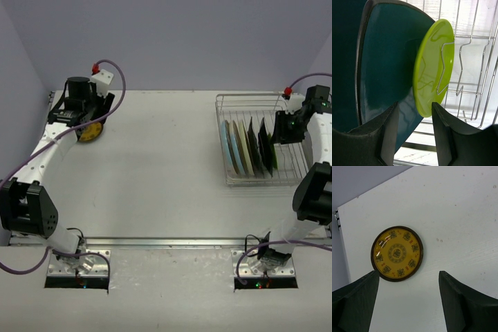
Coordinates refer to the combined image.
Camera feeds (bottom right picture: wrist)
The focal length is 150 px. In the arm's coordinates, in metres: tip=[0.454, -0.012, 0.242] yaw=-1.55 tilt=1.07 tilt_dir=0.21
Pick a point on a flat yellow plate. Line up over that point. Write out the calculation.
Flat yellow plate: at (397, 253)
Going straight down, the gripper lands at: (444, 277)
Gap right in the picture: about -0.122 m
Gap up in the picture: about 0.066 m
Picture right, in the arm's axes = (cos(yaw), sin(yaw)) = (cos(-1.55), sin(-1.55)) = (0.021, -1.000)
Picture up, in the arm's axes = (-sin(yaw), cos(yaw)) = (1.000, 0.021)
Move = gap right * picture right + gap up * picture up = -0.122 * (0.021, -1.000) + 0.066 * (1.000, 0.021) = (0.063, 0.123) m
Target = tip + move = (0.454, -0.012) + (0.063, 0.123) = (0.517, 0.111) m
Length of the move = sqrt(0.063^2 + 0.123^2) = 0.138 m
Lined up to begin with (within 0.02 m)? 0.138 >= 0.02, so no
